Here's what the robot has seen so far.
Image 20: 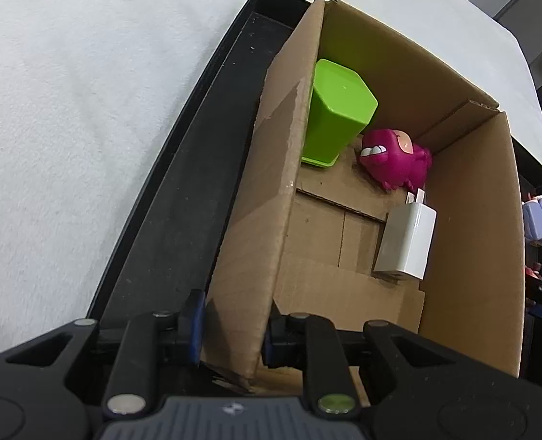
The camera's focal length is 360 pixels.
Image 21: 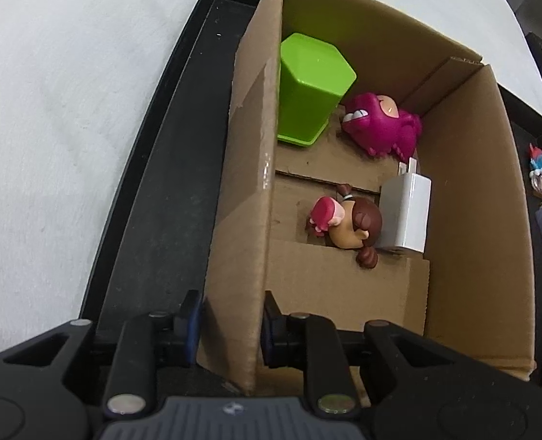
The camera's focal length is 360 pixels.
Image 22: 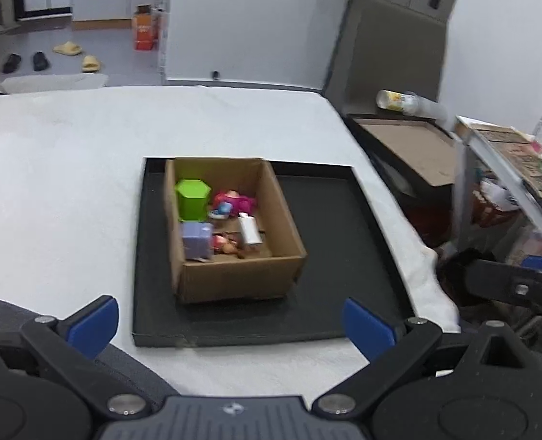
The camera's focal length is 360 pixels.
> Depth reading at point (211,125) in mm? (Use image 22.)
roughly 783 mm
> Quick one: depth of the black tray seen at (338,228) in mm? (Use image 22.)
roughly 626 mm
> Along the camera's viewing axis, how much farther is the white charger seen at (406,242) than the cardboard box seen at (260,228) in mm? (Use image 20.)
roughly 69 mm
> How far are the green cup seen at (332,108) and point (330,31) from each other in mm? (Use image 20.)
roughly 49 mm
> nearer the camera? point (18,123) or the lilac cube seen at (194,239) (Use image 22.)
the lilac cube seen at (194,239)
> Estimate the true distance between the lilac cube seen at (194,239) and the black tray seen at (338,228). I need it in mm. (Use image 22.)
roughly 267 mm
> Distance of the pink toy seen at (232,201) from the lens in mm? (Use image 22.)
roughly 553 mm
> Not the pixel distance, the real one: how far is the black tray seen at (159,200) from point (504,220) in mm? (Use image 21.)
roughly 198 mm
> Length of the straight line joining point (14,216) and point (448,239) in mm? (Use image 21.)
roughly 271 mm
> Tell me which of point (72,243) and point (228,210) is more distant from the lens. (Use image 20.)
point (228,210)
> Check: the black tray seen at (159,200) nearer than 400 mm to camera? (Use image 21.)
yes
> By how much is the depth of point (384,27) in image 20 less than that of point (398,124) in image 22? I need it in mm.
895 mm
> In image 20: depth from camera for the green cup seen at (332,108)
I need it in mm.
roughly 190 mm
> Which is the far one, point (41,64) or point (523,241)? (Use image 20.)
point (41,64)
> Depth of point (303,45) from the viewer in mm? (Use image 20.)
roughly 164 mm
